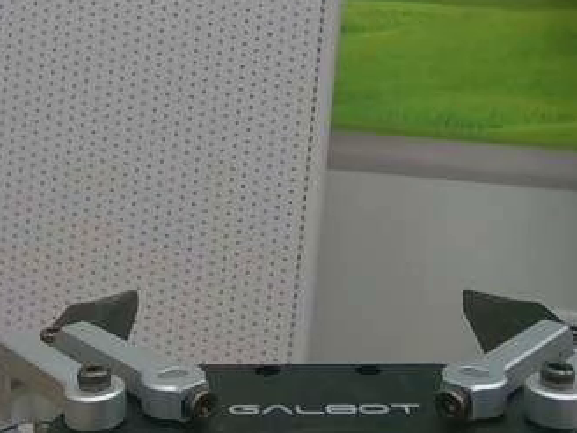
Of the two, the surface at 445,277 and the tall white perforated appliance at 132,208, which is closest to the camera?
The tall white perforated appliance at 132,208.
Estimate how far from the lens the surface at 43,162 is.
Approx. 0.98 m.
From where this photo was taken, how far away is the surface at 67,278?
Approx. 1.01 m.
Work out whether the surface at 560,287 or the surface at 303,266 is the more distant one.
The surface at 560,287.
Depth reading at the surface at 379,29?
Approx. 1.45 m.
How distant is the surface at 412,252 from the surface at 379,29?
Approx. 0.48 m.
